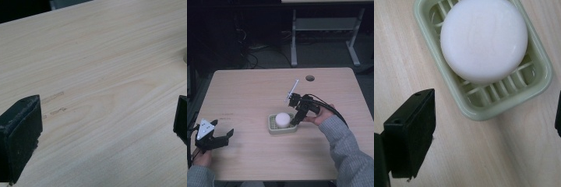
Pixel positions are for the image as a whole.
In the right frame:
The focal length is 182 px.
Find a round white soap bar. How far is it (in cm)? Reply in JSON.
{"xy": [484, 38], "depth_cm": 12.7}
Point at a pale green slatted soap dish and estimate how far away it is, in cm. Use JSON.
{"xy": [541, 76], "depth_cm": 15.0}
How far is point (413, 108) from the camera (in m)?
0.076
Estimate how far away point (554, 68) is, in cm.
17.9
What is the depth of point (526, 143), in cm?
17.8
